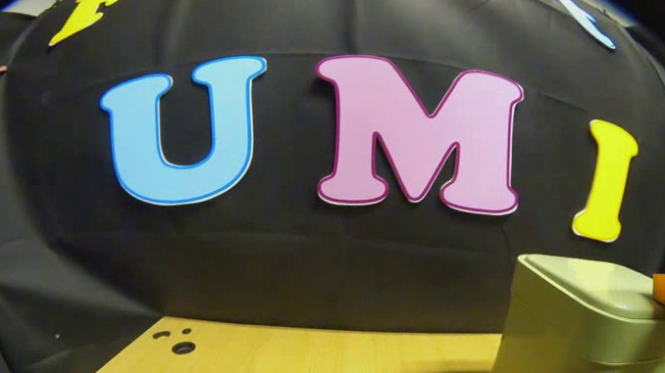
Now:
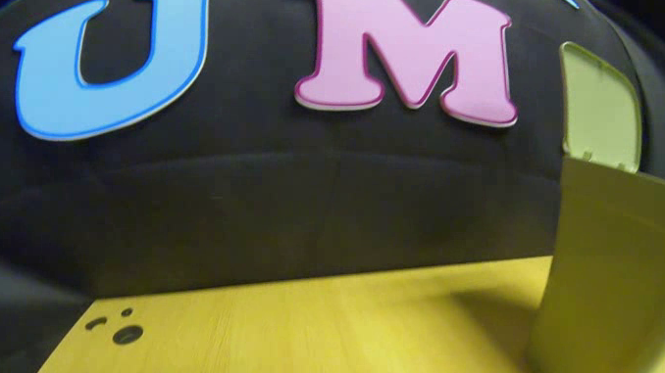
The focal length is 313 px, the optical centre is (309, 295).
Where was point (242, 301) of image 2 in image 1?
[273, 339]
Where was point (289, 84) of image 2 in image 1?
[313, 181]
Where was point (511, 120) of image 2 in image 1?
[510, 208]
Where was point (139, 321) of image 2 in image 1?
[194, 339]
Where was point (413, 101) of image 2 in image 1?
[414, 196]
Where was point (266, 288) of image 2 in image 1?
[294, 332]
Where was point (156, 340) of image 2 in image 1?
[202, 356]
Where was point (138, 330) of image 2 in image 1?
[192, 346]
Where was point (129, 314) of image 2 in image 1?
[188, 333]
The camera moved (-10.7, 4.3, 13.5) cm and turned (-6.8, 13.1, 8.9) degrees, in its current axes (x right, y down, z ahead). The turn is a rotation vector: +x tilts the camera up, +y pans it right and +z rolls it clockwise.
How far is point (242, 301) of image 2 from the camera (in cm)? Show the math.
Same point in image 1: (273, 339)
Lens distortion: too large to triangulate
Depth by eye ≈ 51.2 cm
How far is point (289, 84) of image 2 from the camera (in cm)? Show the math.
Same point in image 1: (313, 181)
Lens distortion: too large to triangulate
Depth by eye ≈ 31.3 cm
